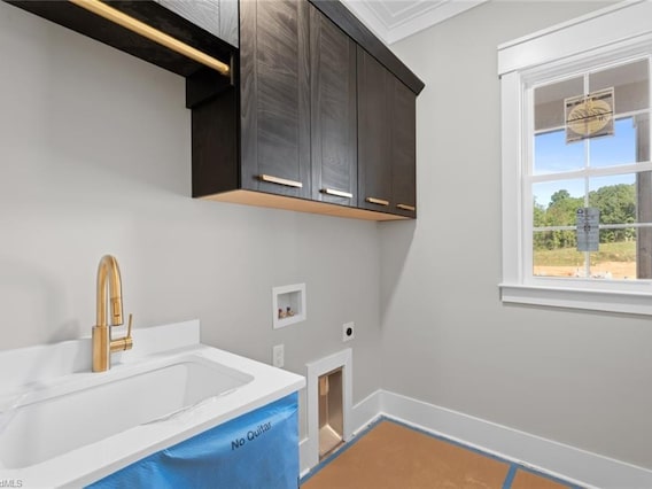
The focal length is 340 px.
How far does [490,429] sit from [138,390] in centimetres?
193

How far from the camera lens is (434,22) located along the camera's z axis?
86.7 inches

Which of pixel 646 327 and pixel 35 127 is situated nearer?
pixel 35 127

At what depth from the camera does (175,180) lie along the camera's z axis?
1.35 m

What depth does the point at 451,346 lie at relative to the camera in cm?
216

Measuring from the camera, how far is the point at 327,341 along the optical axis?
2040mm

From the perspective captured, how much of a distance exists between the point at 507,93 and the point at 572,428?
189 centimetres

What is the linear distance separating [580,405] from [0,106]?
267 cm

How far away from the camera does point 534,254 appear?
1913 millimetres

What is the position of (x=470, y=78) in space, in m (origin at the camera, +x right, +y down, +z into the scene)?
(0.90, -1.04, 2.06)

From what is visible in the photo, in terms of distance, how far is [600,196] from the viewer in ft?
5.70

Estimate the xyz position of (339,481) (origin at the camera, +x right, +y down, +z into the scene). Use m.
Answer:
(0.07, 1.23, 1.75)

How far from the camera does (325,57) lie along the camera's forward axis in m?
1.52

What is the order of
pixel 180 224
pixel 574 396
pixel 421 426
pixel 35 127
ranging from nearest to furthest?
pixel 35 127 < pixel 180 224 < pixel 574 396 < pixel 421 426

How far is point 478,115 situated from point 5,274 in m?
2.29

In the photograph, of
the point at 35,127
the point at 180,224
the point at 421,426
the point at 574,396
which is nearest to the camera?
the point at 35,127

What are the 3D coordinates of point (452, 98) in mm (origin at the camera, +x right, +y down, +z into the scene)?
(818, -942, 2131)

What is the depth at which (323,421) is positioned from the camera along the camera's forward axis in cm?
213

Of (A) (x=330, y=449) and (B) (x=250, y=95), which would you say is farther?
(A) (x=330, y=449)

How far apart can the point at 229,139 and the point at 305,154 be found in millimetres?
335

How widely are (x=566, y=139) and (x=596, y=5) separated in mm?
660

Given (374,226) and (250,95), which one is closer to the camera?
(250,95)

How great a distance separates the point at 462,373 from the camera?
2.12 m
